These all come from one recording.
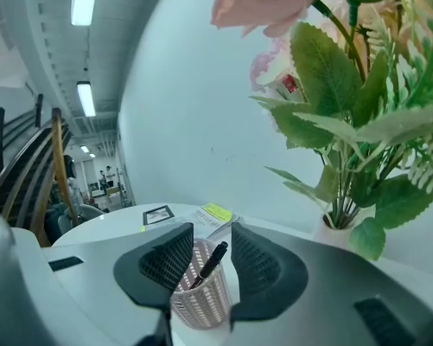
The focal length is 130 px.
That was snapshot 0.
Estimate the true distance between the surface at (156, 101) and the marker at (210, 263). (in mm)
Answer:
854
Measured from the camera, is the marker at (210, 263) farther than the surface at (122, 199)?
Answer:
no
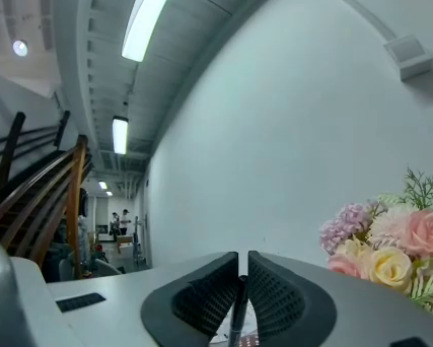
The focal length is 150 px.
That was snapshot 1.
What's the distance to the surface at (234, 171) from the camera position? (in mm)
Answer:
664
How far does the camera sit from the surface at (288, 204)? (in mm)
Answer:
412
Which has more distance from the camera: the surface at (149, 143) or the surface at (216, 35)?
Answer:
surface at (149, 143)
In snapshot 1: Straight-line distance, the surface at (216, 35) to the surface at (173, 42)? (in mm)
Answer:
446
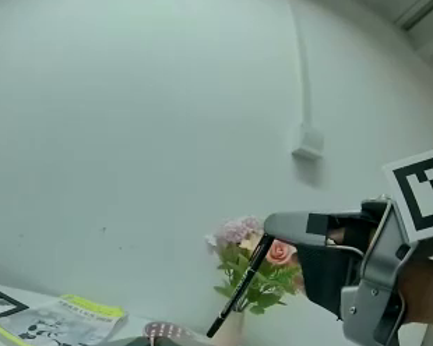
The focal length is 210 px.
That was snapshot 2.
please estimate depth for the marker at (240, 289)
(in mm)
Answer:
227
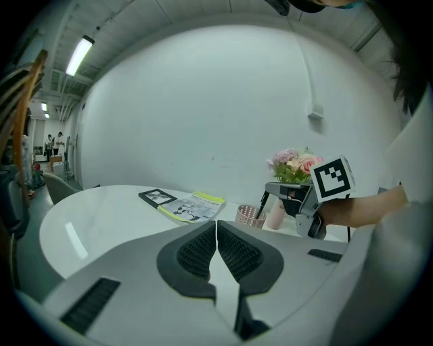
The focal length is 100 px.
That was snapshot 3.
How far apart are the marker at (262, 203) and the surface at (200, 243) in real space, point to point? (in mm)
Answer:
243
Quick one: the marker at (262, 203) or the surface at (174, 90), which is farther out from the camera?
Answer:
surface at (174, 90)
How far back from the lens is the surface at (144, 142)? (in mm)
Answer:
639
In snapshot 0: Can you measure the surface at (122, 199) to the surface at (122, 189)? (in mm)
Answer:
303
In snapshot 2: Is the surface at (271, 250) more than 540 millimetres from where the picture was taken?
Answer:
no
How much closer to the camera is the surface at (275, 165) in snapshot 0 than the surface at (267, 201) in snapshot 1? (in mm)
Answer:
195
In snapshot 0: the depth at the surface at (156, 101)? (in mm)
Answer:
682
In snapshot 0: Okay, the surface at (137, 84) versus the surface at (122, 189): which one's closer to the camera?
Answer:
surface at (137, 84)
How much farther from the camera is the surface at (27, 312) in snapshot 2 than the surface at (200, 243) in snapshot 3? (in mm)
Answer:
177
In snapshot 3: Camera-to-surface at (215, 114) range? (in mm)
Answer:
515
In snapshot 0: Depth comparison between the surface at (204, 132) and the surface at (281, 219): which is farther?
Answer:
surface at (204, 132)
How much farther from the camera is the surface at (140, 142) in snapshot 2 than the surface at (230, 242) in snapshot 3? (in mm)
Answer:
490
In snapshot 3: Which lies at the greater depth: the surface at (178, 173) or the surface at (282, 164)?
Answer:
surface at (178, 173)
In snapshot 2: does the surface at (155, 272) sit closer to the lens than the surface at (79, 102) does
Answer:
yes
